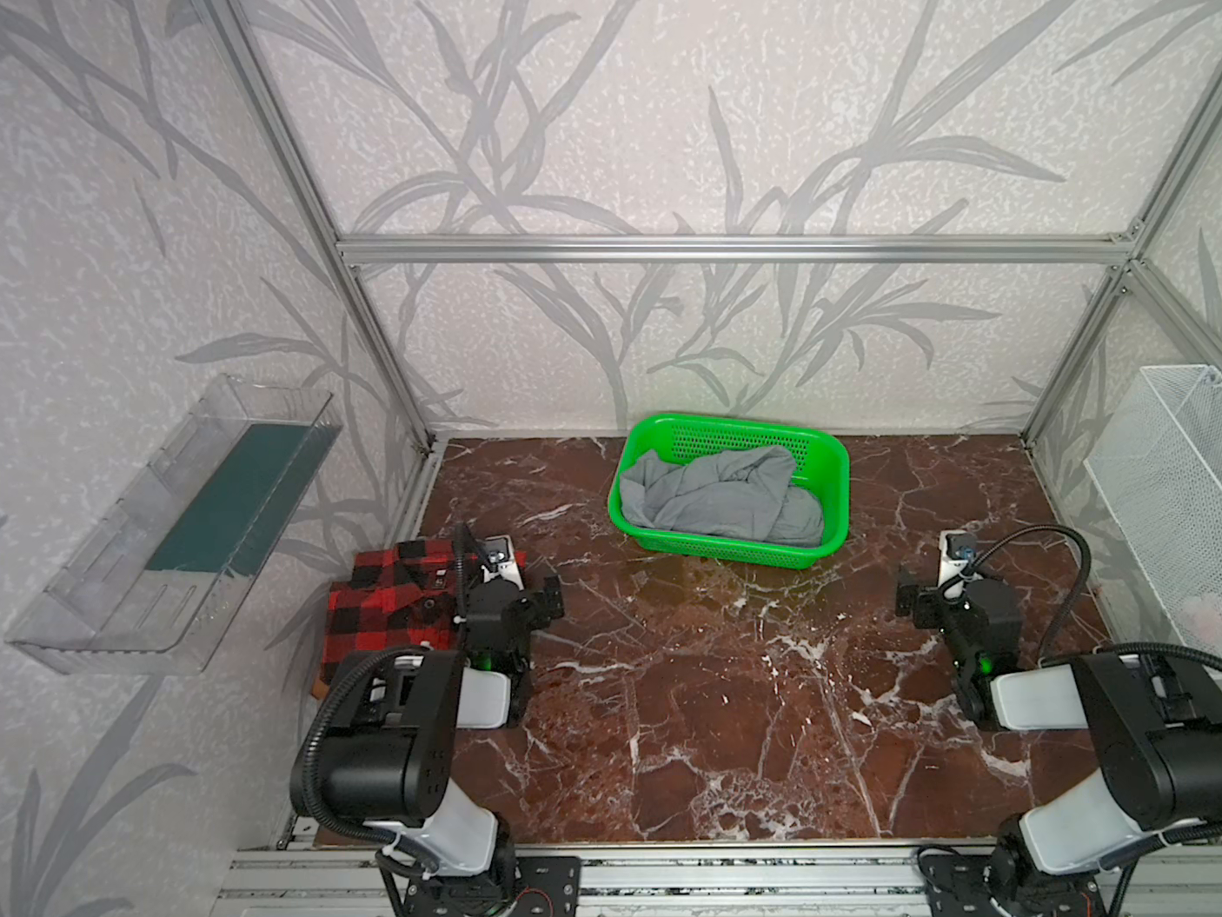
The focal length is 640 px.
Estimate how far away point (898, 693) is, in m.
0.922
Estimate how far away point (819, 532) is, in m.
1.068
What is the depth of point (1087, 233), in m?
0.978
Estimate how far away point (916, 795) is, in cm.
83.1
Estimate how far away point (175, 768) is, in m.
0.707
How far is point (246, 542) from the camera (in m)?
0.627
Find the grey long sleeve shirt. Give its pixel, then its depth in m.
(747, 494), 1.092 m
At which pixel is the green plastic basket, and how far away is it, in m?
(739, 492), 1.093 m
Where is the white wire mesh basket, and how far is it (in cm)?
(1219, 561), 81.7 cm
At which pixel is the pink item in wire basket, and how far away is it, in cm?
(1201, 611), 76.0 cm
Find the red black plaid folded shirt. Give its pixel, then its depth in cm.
(405, 594), 91.6 cm
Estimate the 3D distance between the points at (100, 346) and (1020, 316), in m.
1.239
